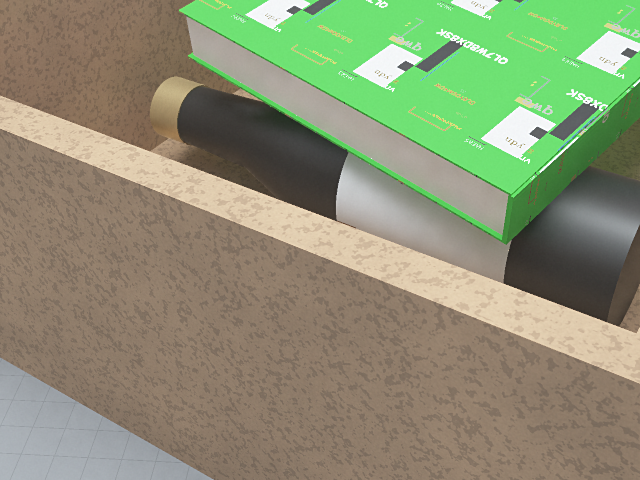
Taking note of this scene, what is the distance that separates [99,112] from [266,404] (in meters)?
0.22

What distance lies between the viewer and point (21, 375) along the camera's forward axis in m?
0.34

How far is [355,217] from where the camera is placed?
0.36m

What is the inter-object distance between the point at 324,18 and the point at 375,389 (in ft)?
0.62

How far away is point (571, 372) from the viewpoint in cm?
18.0

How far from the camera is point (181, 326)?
0.26m

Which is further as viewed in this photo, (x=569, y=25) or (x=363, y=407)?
(x=569, y=25)

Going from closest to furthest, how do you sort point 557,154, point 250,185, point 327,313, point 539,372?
point 539,372 < point 327,313 < point 557,154 < point 250,185

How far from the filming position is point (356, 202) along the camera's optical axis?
1.167ft

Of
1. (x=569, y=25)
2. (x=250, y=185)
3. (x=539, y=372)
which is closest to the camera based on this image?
(x=539, y=372)

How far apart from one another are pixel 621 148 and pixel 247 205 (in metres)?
0.29

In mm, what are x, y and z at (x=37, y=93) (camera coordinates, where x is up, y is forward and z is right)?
(64, 383, -123)

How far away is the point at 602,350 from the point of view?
0.586 feet

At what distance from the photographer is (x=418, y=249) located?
1.147 ft

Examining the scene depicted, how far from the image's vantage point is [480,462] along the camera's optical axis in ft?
0.70

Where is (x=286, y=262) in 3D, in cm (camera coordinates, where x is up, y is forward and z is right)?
(-0.5, 21.3, -0.8)

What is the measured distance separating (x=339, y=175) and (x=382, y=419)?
0.15 m

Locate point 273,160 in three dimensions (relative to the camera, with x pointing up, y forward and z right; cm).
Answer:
(3.4, 37.8, -2.0)

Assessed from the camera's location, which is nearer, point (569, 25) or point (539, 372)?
point (539, 372)

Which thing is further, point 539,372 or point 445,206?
point 445,206

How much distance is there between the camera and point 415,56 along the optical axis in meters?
0.34

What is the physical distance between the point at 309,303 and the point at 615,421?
0.249ft

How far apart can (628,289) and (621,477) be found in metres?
0.16
